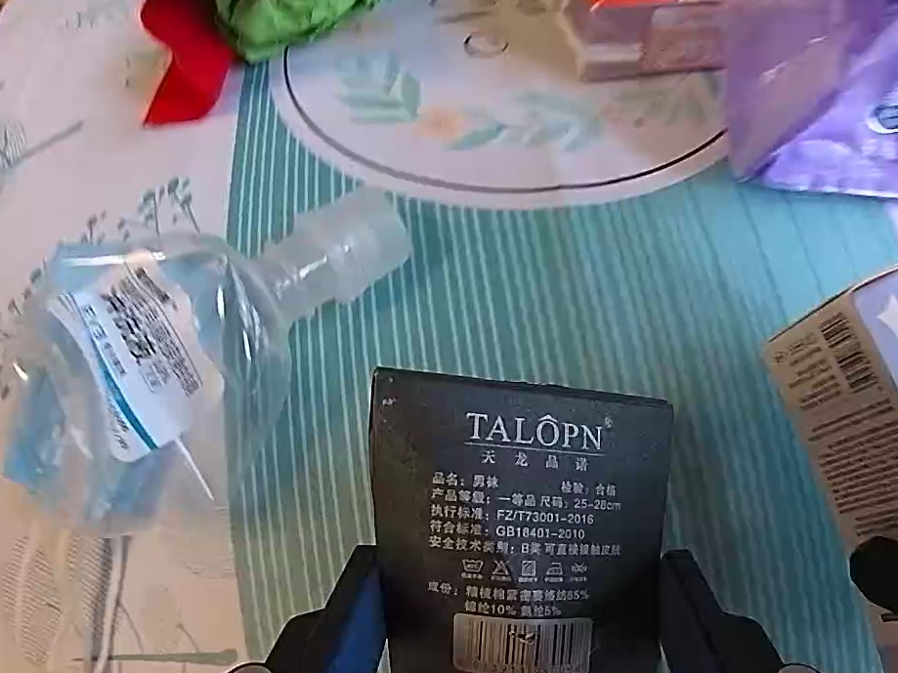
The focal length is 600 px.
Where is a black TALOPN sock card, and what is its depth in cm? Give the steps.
Pixel: (521, 530)
Edges: (378, 557), (659, 574)
Apparent span = sqrt((659 - 378)^2 + (574 - 557)^2) = 282 px
True span ≈ 5.4 cm
Depth = focal length * true span / apparent span = 600 * 5.4 / 282 = 11.5 cm
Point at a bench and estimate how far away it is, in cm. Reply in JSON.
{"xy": [555, 296], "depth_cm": 16.2}
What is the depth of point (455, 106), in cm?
18.0
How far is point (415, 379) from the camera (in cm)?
10.6
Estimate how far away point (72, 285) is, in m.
0.116
